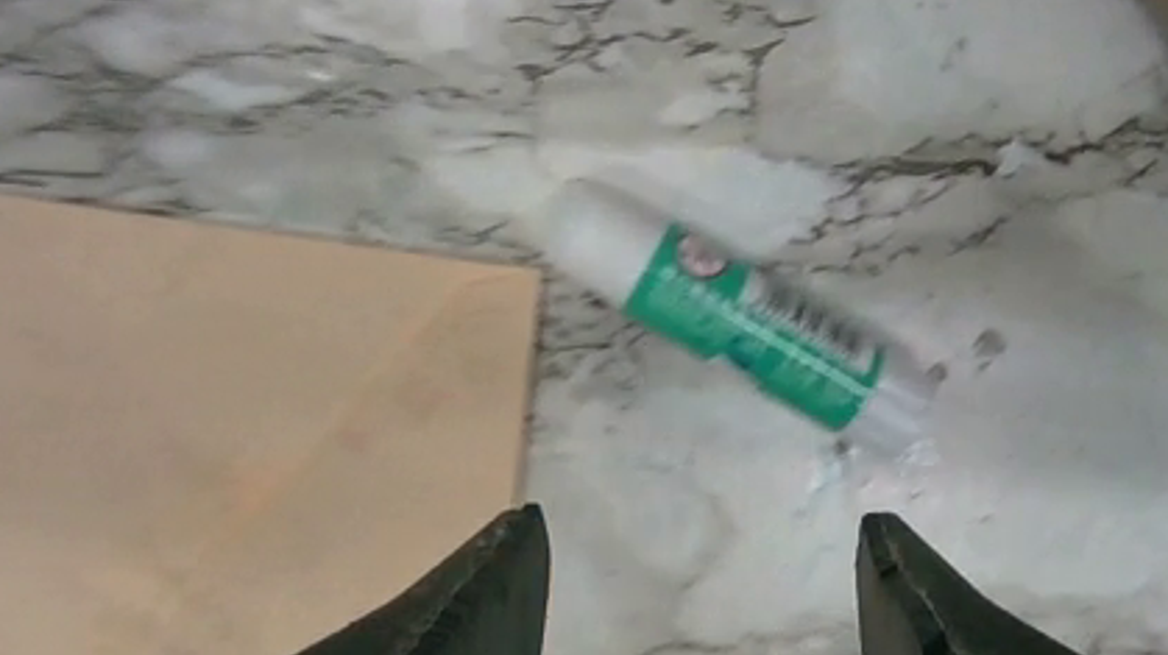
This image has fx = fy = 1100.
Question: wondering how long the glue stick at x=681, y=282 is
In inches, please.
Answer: 3.3

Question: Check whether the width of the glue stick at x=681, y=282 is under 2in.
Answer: Yes.

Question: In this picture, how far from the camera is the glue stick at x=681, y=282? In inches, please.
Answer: 7.7

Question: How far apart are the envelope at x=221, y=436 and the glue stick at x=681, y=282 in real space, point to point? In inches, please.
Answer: 3.9

